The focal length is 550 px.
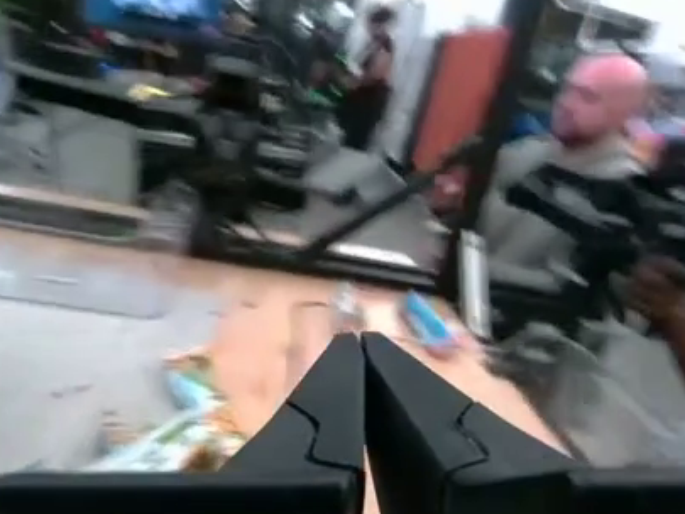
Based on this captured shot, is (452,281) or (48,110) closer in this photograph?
(452,281)

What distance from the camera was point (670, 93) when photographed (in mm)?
3782

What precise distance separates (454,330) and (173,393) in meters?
0.394

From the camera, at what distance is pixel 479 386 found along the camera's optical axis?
59.1 centimetres

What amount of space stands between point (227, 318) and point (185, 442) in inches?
10.23

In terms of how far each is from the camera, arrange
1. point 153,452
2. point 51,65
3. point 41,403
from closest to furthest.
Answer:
point 153,452
point 41,403
point 51,65

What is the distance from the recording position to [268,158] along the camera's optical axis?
62.3 centimetres

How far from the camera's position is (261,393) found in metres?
0.480

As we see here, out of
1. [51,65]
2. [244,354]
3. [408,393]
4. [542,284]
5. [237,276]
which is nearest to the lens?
[408,393]

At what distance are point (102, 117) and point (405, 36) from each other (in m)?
3.274

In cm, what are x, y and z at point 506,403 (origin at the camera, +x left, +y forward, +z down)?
(-16.6, 57.0, 14.9)

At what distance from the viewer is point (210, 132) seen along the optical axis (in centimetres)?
53.9

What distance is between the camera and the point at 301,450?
61 mm

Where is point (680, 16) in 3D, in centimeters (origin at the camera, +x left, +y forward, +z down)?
(-219.8, 368.9, -157.2)

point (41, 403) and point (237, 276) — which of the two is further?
point (237, 276)

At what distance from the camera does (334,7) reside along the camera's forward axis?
3872 mm

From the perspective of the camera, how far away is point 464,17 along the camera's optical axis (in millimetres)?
3950

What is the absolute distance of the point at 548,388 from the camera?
22.77 inches

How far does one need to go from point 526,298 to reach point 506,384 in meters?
0.283

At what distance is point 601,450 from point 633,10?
13.525 feet

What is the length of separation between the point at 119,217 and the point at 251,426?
44.6 cm

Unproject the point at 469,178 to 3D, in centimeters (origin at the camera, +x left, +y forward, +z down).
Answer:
(-17.5, 77.7, -11.0)

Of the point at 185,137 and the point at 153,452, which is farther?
the point at 185,137
